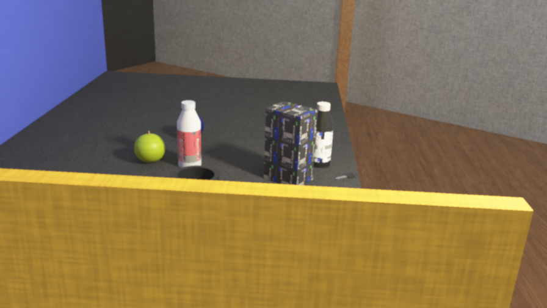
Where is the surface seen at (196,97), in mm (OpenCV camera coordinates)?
(-256, -187, 1783)

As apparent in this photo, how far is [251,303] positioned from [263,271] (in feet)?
0.104

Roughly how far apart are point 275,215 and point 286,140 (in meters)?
0.765

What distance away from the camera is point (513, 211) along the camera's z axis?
375mm

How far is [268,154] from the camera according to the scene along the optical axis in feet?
3.898

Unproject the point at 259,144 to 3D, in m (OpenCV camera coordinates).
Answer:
(-0.036, -0.025, 1.411)

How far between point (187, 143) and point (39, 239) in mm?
827

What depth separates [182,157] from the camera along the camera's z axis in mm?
1242

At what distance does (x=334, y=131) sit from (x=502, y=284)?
1.137 metres

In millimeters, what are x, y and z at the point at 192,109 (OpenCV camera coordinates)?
(-182, -101, 1212)

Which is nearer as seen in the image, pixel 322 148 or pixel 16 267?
pixel 16 267

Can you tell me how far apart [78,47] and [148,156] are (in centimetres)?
74.6

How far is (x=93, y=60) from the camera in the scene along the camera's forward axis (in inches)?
76.02

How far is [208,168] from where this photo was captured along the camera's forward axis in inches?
44.91

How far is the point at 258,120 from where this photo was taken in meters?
1.588

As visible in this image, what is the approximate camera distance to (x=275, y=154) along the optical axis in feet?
3.857

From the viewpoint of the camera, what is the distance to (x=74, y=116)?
156.1 cm

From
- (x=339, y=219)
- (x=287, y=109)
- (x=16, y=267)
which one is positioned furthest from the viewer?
(x=287, y=109)

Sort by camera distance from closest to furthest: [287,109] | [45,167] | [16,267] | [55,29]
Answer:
[16,267] → [287,109] → [45,167] → [55,29]

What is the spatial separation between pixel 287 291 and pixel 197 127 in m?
0.850

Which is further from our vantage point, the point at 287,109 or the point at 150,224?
the point at 287,109

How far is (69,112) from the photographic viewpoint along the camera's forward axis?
158.9cm

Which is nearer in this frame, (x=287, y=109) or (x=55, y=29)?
(x=287, y=109)
